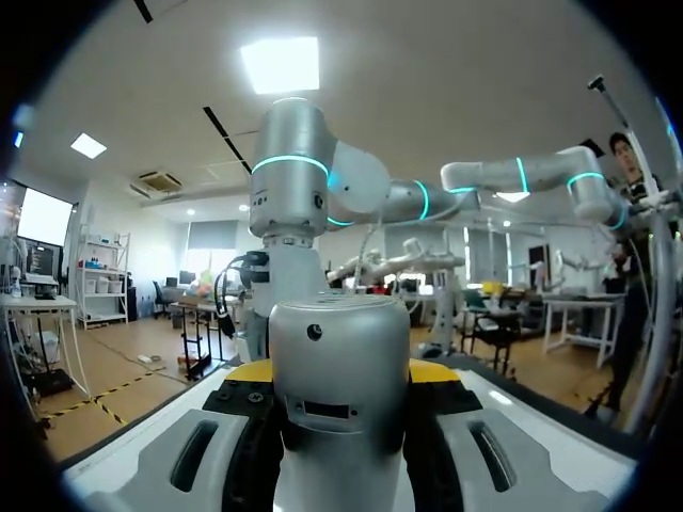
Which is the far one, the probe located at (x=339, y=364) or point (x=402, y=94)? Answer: Point (x=402, y=94).
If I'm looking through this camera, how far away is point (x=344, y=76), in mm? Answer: 1419 millimetres.
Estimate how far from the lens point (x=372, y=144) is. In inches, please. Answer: 98.3 inches.
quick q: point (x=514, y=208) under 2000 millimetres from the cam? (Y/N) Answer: N.
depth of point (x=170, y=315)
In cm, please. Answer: 380.7 centimetres.
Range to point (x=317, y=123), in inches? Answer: 9.7 inches.
